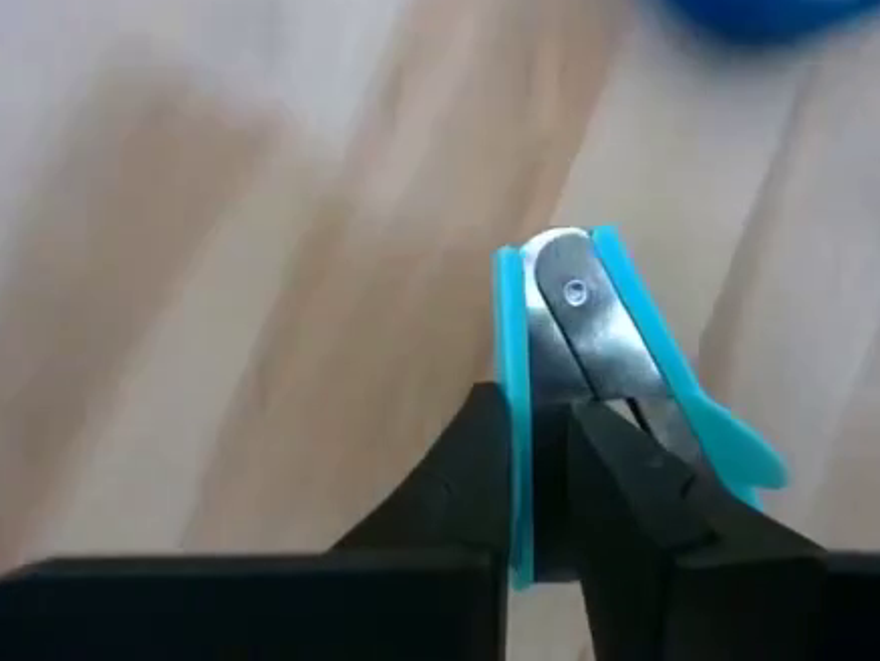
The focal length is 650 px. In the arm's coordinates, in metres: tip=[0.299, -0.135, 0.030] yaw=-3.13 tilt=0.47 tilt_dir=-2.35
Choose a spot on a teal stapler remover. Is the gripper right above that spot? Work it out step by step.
Teal stapler remover: at (578, 339)
Where the gripper would land: (454, 384)
Offset right in the picture ~ 0.006 m
Offset up in the picture ~ 0.014 m
Picture right, in the arm's axes = (cos(yaw), sin(yaw)) = (cos(-3.13), sin(-3.13)) = (-1.000, -0.012)
Picture up, in the arm's axes = (-sin(yaw), cos(yaw)) = (0.012, -1.000)
Move = offset right * picture right + offset up * picture up = 0.006 * (-1.000, -0.012) + 0.014 * (0.012, -1.000) = (-0.006, -0.014) m
Goal = tip + move = (0.299, -0.135) + (-0.006, -0.014) = (0.293, -0.149) m
Distance to move = sqrt((-0.006)**2 + (-0.014)**2) = 0.015 m
Lined up (within 0.02 m)? 0.015 < 0.02, so yes
